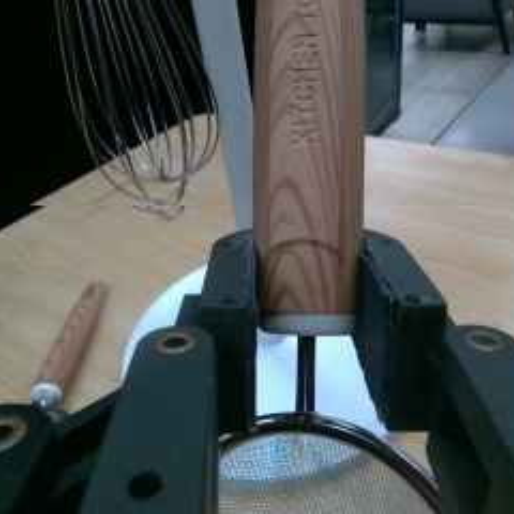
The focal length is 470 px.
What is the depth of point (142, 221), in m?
0.497
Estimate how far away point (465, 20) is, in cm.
276.2
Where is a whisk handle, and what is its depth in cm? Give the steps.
Location: (311, 48)
Edges: (256, 166), (363, 167)
Apparent size = √((363 − 256)² + (167 − 166)²) = 107 px
True size ≈ 2.3 cm
Depth = focal length × true size ÷ apparent size = 470 × 2.3 ÷ 107 = 10.1 cm
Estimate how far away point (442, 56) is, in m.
2.925
